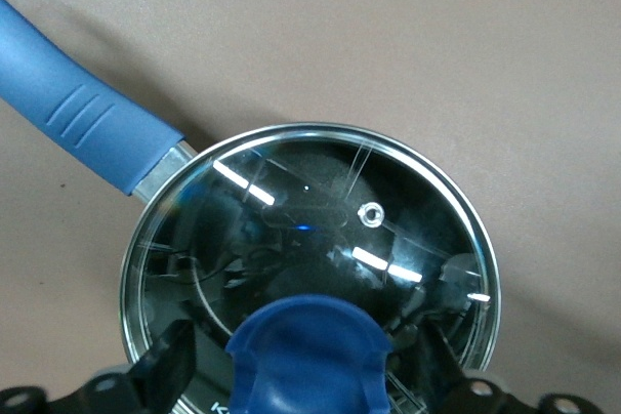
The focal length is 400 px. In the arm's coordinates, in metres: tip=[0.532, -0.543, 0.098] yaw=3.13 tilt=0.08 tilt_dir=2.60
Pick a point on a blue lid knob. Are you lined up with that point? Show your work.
Blue lid knob: at (307, 363)
Going straight down, the gripper lands at: (306, 347)
Error right in the image ≈ 0.001 m
Error up in the image ≈ 0.009 m (as if seen from straight overhead; perspective puts the point's pixel below the landing spot)
Image right, in the arm's axes = (cos(yaw), sin(yaw)) = (cos(3.13), sin(3.13)) = (-1.000, 0.012)
Image up, in the arm's axes = (-sin(yaw), cos(yaw)) = (-0.012, -1.000)
Move = error right * image right + error up * image up = 0.001 * (-1.000, 0.012) + 0.009 * (-0.012, -1.000) = (-0.001, -0.009) m
New position = tip + move = (0.532, -0.543) + (-0.001, -0.009) = (0.531, -0.552) m
Length of the move = sqrt((-0.001)^2 + (-0.009)^2) = 0.009 m
Lined up (within 0.02 m)? 0.009 < 0.02, so yes
